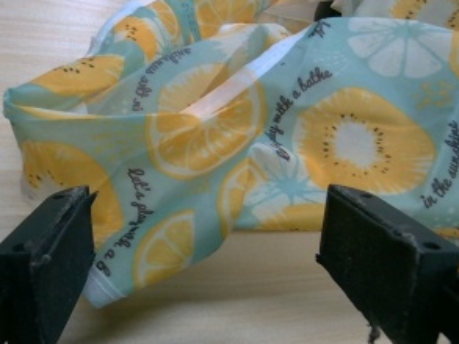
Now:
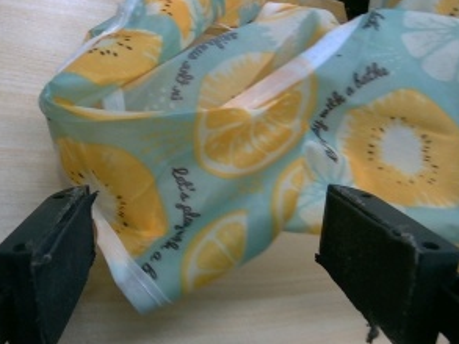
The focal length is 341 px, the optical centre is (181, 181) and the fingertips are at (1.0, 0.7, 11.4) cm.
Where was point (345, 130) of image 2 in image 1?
[300, 132]
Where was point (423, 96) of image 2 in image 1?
[369, 92]
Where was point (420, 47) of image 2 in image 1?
[366, 48]
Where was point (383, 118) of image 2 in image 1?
[333, 116]
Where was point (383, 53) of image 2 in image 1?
[327, 58]
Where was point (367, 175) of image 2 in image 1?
[324, 171]
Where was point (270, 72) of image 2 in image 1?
[222, 82]
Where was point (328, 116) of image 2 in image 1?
[281, 120]
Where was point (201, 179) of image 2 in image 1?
[157, 180]
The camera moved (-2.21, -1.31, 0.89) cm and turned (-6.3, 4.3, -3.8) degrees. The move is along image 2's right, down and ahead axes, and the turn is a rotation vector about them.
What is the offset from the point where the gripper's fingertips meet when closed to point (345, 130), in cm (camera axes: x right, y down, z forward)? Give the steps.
In image 1: (300, 132)
Lens distortion: small
Corrected for the turn = (300, 132) rotated by (6.3, -4.3, 3.8) degrees = (278, 102)
Parallax in x = 278 - 345 = -67 px
Pixels from centre = 278 - 181 = 97 px
Depth = (focal length × move right - pixels from centre × move ahead) / parallax = (341 × (-2.21) - 97 × 0.89) / (-67) = (-753.61 - 86.33) / (-67) = -839.94 / (-67) = 12.5 cm
Right of the camera = (x - centre x) × depth / focal length = (345 - 181) × 12.5 / 341 = 6.0 cm
Down from the camera = (y - centre y) × depth / focal length = (130 - 181) × 12.5 / 341 = -1.9 cm
Offset = (right, down, depth) - fingertips = (6.0, -1.9, 12.5) - (1.0, 0.7, 11.4) = (5.0, -2.6, 1.1) cm
Would the fingertips close on that exact spot? no
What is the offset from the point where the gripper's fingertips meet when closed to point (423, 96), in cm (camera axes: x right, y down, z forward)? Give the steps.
In image 1: (369, 92)
Lens distortion: small
Corrected for the turn = (369, 92) rotated by (6.3, -4.3, 3.8) degrees = (349, 67)
Parallax in x = 349 - 423 = -74 px
Pixels from centre = 349 - 181 = 168 px
Depth = (focal length × move right - pixels from centre × move ahead) / parallax = (341 × (-2.21) - 168 × 0.89) / (-74) = (-753.61 - 149.52) / (-74) = -903.13 / (-74) = 12.2 cm
Right of the camera = (x - centre x) × depth / focal length = (423 - 181) × 12.2 / 341 = 8.7 cm
Down from the camera = (y - centre y) × depth / focal length = (96 - 181) × 12.2 / 341 = -3.0 cm
Offset = (right, down, depth) - fingertips = (8.7, -3.0, 12.2) - (1.0, 0.7, 11.4) = (7.7, -3.7, 0.8) cm
Would the fingertips close on that exact spot? no
